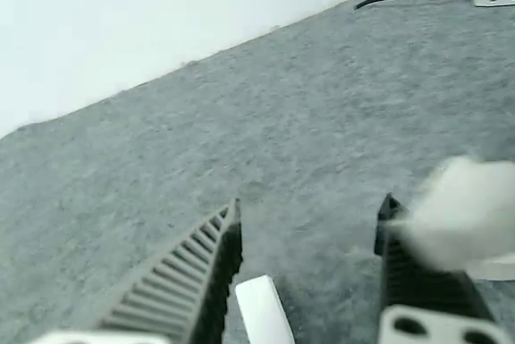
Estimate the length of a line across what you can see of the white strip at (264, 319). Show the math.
True size ≈ 2.1 cm
Opposite edges: (244, 326), (285, 313)
Size in the image = √((285 - 244)² + (326 - 313)²) = 43 px
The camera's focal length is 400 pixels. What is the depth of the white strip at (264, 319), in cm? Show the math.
Depth = focal length · true size / size in the image = 400 · 2.1 / 43 = 19.5 cm
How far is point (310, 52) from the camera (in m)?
0.44
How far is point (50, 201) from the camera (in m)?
0.34
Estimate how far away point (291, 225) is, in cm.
27.7
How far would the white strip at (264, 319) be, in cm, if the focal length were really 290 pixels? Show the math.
Depth = focal length · true size / size in the image = 290 · 2.1 / 43 = 14.2 cm
